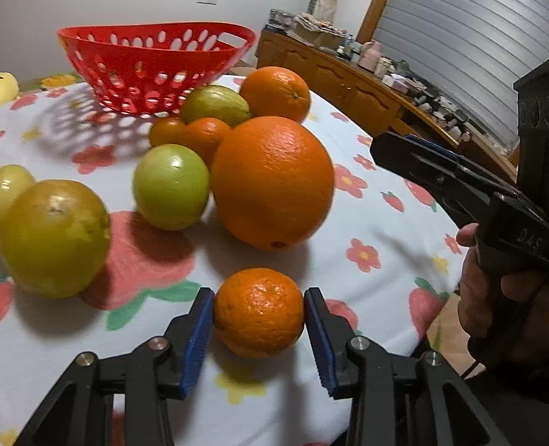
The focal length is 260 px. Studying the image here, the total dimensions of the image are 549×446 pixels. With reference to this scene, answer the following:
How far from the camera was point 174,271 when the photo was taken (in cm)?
14.1

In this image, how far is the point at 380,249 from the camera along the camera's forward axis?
0.22 m

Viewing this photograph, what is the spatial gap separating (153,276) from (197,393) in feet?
0.23

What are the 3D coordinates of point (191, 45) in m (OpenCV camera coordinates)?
(-0.126, -0.279, 0.313)

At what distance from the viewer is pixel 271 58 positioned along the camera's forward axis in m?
1.90

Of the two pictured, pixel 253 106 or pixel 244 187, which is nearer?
pixel 244 187

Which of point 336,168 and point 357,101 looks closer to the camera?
point 336,168

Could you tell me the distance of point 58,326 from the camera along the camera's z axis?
9.0 cm

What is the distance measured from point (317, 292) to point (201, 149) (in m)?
0.13

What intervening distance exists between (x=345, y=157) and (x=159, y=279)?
0.27m

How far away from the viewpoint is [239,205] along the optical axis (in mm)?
132

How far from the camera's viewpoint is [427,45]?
1250mm

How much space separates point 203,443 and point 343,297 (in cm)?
12.9

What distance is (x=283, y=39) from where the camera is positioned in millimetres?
1715

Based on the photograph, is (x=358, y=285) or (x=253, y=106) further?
(x=253, y=106)

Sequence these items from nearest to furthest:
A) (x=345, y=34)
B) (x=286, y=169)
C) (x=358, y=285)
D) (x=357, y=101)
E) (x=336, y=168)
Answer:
(x=286, y=169)
(x=358, y=285)
(x=336, y=168)
(x=357, y=101)
(x=345, y=34)

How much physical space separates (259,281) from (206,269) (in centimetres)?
5.0

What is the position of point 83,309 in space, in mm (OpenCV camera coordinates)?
(-103, 47, 103)

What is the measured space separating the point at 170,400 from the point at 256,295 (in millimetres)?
70

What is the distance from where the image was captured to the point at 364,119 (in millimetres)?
1406

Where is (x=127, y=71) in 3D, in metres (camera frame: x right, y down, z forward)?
(-0.125, -0.133, 0.165)

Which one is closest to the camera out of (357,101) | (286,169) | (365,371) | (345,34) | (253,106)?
(365,371)

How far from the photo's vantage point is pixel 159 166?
13.0cm
